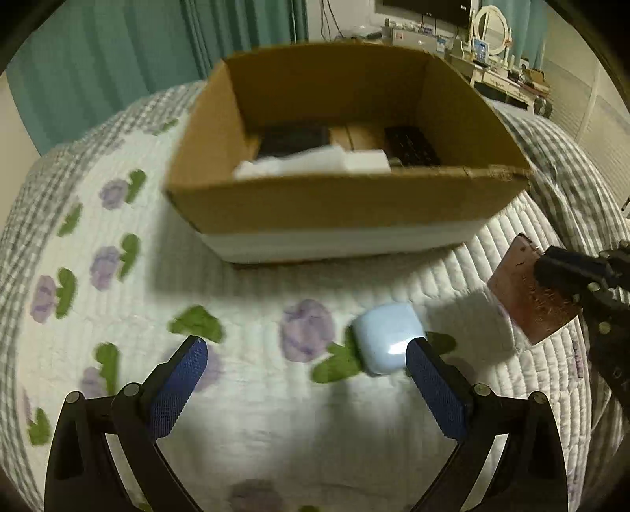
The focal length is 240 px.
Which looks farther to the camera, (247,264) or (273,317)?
(247,264)

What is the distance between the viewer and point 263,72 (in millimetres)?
180

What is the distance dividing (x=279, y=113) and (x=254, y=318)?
0.727 feet

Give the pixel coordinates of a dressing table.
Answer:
(493,80)

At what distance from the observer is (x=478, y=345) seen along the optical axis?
14.8 centimetres

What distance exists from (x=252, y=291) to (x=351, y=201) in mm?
108

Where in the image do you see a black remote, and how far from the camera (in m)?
[411,147], 0.212 m

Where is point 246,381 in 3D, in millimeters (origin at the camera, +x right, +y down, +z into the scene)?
(-38, 73, 142)

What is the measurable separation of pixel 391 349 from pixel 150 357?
0.558 feet

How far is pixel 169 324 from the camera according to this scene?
0.162 metres

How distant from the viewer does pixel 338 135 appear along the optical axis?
0.778 ft

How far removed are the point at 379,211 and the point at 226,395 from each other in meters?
0.142

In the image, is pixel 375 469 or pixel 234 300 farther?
pixel 234 300

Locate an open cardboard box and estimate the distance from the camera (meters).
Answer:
[347, 213], 0.118 meters

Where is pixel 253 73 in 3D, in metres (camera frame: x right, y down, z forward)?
(-0.052, -0.195, 0.179)

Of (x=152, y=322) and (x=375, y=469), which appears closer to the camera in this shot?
(x=375, y=469)

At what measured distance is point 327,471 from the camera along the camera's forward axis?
0.367 feet

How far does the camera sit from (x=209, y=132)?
14.4 centimetres

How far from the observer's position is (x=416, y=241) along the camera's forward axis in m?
0.154

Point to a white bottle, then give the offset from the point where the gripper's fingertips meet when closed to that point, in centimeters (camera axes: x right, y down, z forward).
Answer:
(311, 165), offset (0.5, -11.2, 3.8)

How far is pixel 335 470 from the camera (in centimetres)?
11.3

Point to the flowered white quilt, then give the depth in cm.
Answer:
[117, 275], 17.3 cm
